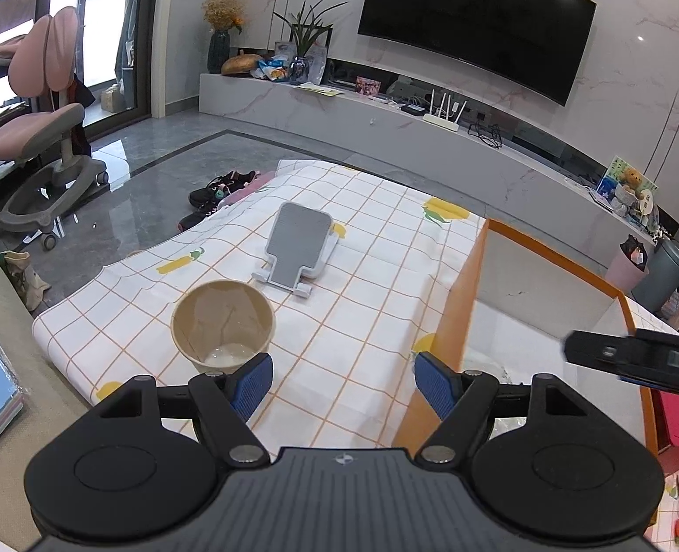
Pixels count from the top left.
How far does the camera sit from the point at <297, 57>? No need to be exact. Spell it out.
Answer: One thousand six hundred thirteen millimetres
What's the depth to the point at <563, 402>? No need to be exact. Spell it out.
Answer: Seventy millimetres
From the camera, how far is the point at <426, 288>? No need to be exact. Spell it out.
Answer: Three hundred ninety-nine millimetres
